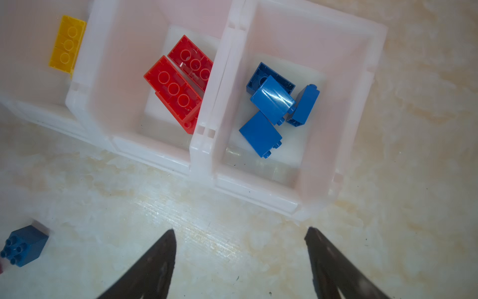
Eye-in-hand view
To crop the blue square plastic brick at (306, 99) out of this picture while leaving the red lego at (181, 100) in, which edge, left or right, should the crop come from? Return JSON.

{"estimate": "right"}

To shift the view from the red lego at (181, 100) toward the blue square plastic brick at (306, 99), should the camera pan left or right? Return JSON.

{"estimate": "right"}

